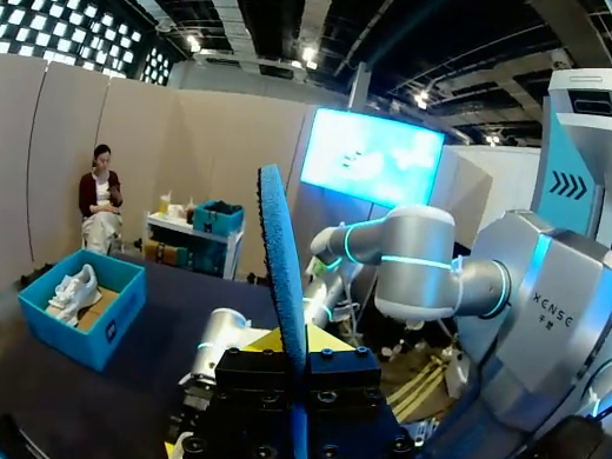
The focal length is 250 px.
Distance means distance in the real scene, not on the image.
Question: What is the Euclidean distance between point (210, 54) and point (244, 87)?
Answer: It's about 134.9cm.

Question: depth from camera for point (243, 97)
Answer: The depth is 214.1cm.

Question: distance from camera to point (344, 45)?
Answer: Around 452.2cm.

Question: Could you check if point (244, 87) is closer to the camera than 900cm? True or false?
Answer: True

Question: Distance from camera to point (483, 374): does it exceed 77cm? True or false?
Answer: False

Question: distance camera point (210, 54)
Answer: Roughly 483.8cm from the viewpoint.

